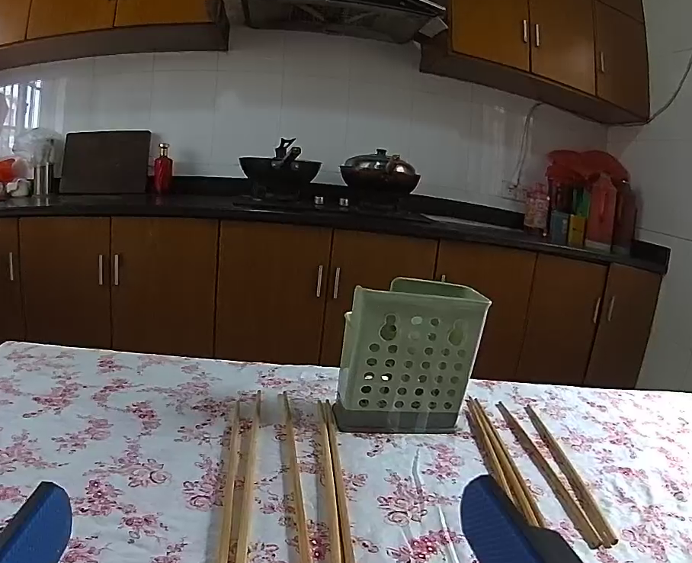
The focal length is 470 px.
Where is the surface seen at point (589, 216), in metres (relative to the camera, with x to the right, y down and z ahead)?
(1.152, -0.336, 1.997)

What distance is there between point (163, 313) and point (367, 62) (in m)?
1.437

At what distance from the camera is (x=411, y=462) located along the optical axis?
1.306ft

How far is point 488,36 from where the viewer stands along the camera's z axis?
5.632 feet

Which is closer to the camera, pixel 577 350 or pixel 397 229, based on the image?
pixel 397 229

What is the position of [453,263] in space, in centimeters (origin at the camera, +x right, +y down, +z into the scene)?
(38.5, -7.0, 166.4)

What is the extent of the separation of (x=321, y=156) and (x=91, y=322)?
1.202 m

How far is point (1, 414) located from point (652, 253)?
2389mm

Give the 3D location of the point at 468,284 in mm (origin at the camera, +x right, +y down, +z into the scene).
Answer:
(449, 1, 1689)

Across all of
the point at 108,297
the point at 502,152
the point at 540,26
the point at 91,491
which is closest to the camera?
the point at 91,491

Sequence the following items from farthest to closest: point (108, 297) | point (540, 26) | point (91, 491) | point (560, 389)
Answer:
1. point (540, 26)
2. point (108, 297)
3. point (560, 389)
4. point (91, 491)

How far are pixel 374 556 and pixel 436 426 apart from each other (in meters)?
0.205

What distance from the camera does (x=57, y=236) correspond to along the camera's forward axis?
141.8 centimetres

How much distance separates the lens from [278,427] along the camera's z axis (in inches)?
16.82

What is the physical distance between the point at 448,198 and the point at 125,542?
6.991 ft

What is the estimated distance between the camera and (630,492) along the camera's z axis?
374 mm

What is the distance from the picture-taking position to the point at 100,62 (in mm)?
1833

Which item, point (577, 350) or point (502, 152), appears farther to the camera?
point (502, 152)

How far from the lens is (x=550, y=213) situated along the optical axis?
7.072 feet

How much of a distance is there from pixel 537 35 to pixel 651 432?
180.8 centimetres

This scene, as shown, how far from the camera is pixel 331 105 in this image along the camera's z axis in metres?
2.036

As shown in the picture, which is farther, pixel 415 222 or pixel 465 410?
pixel 415 222

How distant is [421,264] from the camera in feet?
5.401
